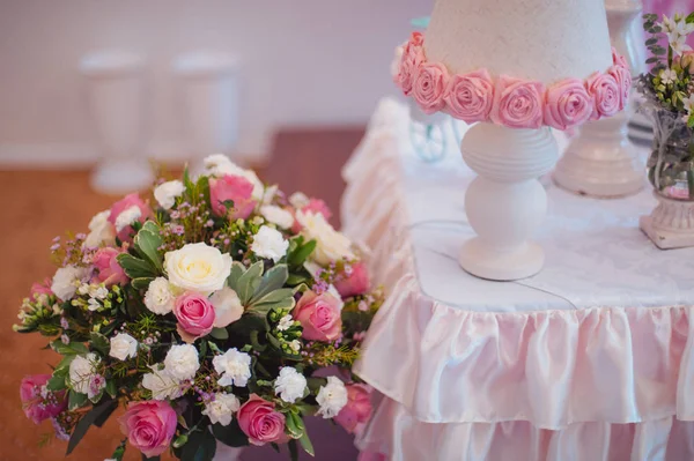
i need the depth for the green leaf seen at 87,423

The range from the camera to the green leaf seen at 87,423 is 1.30 meters.

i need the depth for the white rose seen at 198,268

The range from the camera to the white rose seen at 198,268 is 1.24 meters.

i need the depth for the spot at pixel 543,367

The range from the camera to the spot at pixel 543,367 is 1.26 meters.

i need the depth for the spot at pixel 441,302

The range from the camera to the spot at pixel 441,302 is 1.29 meters.

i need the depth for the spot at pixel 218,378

The range from the camera to the spot at pixel 218,378 is 1.26 meters.

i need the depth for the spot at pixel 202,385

The range from the camera to the spot at pixel 202,385 is 1.25 meters.

